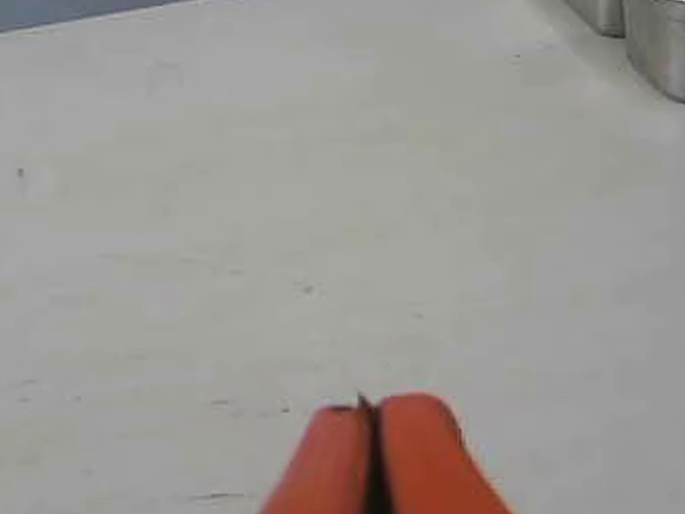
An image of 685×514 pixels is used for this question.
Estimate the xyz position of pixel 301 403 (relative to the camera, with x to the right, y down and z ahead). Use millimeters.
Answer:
(-15, 53, 366)

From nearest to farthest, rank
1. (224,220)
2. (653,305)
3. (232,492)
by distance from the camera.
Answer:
1. (232,492)
2. (653,305)
3. (224,220)

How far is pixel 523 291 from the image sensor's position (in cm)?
40.2

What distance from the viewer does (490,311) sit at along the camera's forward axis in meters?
0.394

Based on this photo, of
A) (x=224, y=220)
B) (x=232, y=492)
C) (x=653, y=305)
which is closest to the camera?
(x=232, y=492)

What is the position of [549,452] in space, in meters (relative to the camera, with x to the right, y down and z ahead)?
(0.069, 0.065, 0.337)

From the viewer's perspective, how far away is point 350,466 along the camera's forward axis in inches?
3.98

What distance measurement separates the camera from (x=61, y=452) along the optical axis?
0.359 metres

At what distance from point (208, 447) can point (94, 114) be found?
255 millimetres

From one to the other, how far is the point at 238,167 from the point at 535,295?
0.557 feet

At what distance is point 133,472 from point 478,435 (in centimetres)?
11.8

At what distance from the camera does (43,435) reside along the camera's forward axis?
36.6cm

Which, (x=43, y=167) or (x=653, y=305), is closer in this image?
(x=653, y=305)

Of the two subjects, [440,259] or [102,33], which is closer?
[440,259]

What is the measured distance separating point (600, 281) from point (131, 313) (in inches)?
7.52

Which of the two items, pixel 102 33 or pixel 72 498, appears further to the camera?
pixel 102 33

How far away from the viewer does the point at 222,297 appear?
0.416 metres

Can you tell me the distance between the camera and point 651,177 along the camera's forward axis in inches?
17.84

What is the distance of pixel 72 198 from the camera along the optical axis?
0.485m

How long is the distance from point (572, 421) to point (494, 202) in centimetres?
13.3

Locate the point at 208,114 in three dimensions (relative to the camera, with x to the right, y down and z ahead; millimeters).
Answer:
(-72, -76, 535)

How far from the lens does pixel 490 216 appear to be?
1.455 ft

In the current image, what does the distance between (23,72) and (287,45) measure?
0.510 ft
